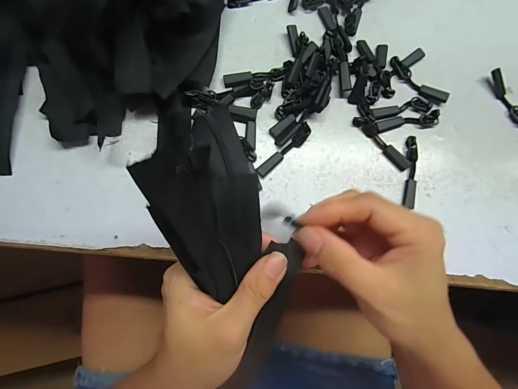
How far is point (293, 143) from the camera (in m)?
0.243
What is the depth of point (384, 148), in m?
0.250
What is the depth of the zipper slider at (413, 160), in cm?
25.2
